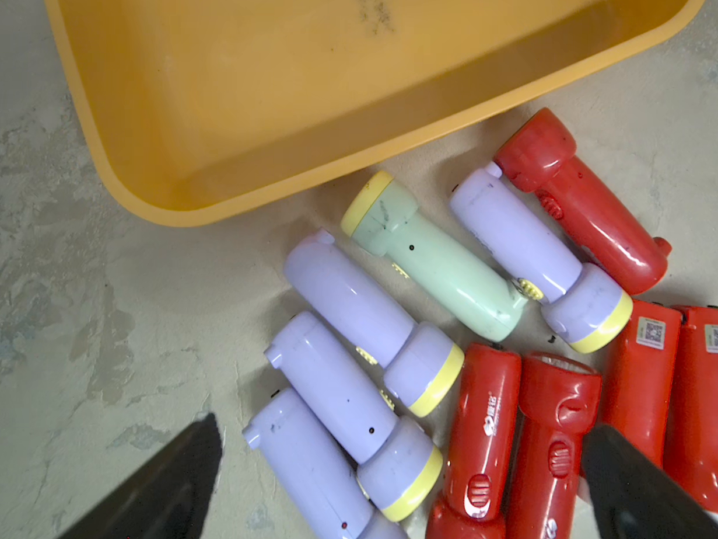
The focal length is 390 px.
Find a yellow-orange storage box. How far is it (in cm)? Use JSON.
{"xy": [348, 37], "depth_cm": 27.9}
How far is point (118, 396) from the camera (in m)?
0.26
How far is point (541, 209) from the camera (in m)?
0.27
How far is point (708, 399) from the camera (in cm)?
22.5
